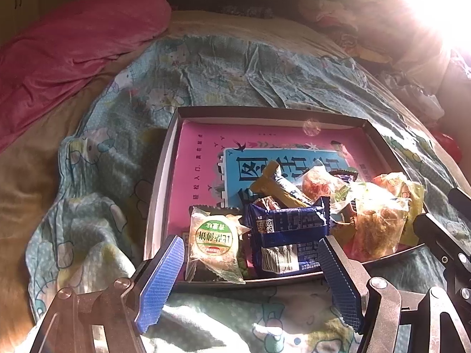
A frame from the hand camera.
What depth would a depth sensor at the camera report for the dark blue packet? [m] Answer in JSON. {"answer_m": 0.162}
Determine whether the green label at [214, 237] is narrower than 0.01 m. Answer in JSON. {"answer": false}
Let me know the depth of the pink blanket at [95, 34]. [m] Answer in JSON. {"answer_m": 0.393}
